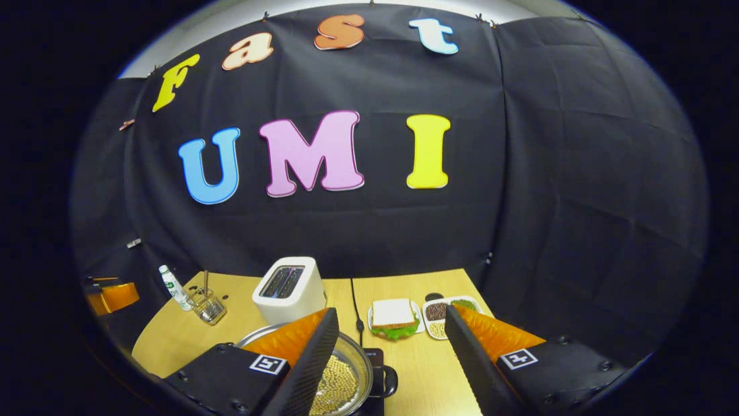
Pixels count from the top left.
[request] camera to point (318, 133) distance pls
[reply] Roughly 68.4 cm
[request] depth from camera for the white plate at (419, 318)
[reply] Roughly 46.5 cm
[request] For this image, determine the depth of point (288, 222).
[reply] Roughly 76.5 cm
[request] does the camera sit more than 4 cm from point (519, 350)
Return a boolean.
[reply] True
